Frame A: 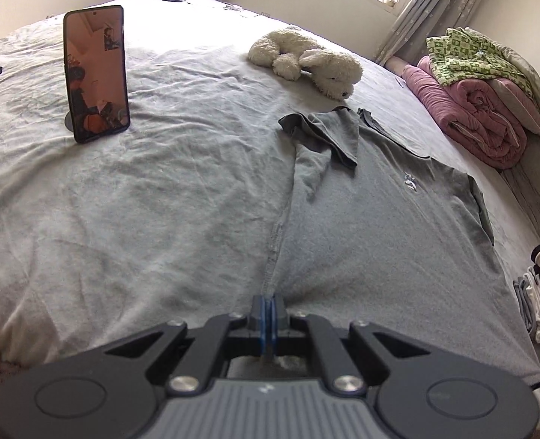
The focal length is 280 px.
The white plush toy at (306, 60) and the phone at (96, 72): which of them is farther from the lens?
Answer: the white plush toy
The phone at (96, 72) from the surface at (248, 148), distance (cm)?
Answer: 21.5 centimeters
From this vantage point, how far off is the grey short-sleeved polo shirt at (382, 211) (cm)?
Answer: 37.0 centimeters
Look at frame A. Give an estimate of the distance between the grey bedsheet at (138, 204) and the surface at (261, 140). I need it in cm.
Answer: 19.4 centimeters
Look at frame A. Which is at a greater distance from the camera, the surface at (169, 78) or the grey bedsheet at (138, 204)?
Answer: the surface at (169, 78)
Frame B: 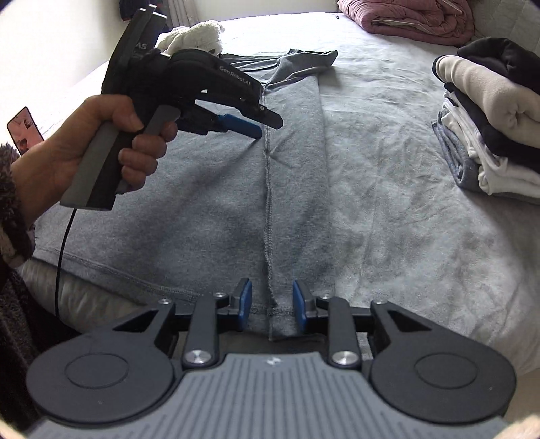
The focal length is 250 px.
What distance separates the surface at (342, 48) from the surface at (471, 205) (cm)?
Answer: 55.9 centimeters
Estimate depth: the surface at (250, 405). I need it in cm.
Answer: 4.1 centimeters
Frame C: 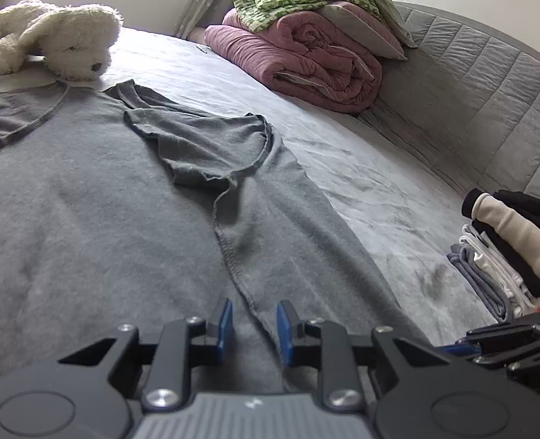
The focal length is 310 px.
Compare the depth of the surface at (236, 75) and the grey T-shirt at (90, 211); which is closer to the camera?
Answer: the grey T-shirt at (90, 211)
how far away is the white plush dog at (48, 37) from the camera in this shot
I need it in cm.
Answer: 29.3 centimeters
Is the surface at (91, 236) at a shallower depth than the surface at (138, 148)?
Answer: yes
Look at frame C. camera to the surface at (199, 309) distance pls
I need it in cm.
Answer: 15.0 centimeters
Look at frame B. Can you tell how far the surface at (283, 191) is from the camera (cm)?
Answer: 23.0 centimeters
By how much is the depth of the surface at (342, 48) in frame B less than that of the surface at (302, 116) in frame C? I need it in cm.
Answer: 17.4 centimeters
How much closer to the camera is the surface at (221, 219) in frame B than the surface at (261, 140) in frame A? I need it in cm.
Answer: 15.1 centimeters
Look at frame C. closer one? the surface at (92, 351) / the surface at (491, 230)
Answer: the surface at (92, 351)
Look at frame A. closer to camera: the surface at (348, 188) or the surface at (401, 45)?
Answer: the surface at (348, 188)
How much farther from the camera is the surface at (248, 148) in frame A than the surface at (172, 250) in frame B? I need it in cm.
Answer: 14.3 centimeters
